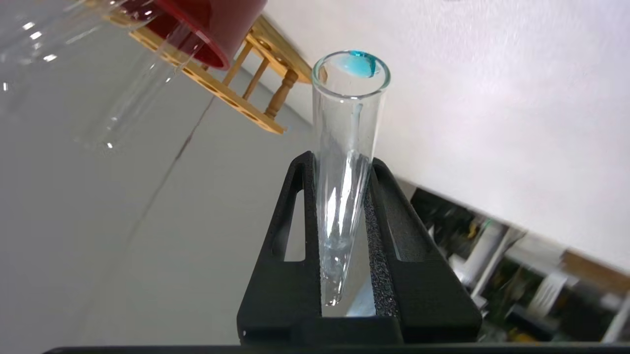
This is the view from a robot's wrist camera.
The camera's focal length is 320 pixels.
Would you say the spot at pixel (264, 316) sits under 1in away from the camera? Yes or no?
No
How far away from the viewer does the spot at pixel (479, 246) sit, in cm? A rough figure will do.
251cm
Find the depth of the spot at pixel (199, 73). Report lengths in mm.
293mm
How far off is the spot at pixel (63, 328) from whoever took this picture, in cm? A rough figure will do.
51cm
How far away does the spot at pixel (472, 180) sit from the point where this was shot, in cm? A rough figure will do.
44cm
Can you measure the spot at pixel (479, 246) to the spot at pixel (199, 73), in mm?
2724mm
